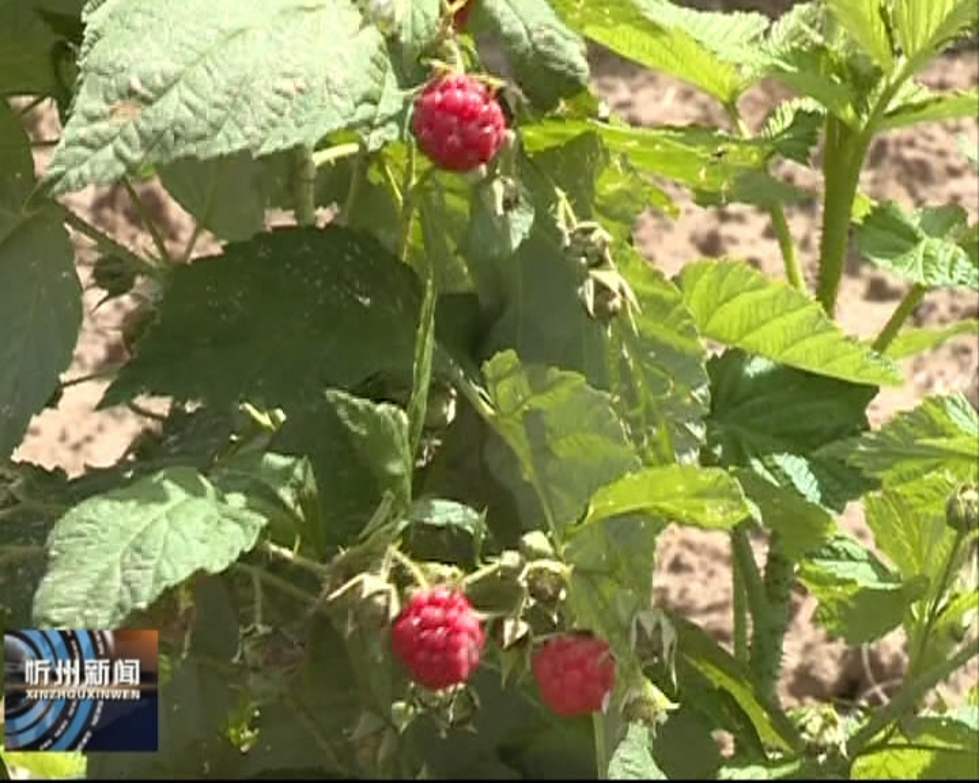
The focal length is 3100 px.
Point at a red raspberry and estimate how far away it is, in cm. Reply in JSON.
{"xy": [438, 638], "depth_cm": 60.5}
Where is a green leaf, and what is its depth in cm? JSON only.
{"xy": [273, 317], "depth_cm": 68.1}
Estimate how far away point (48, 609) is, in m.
0.602
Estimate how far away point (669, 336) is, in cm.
67.7
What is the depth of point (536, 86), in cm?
64.3
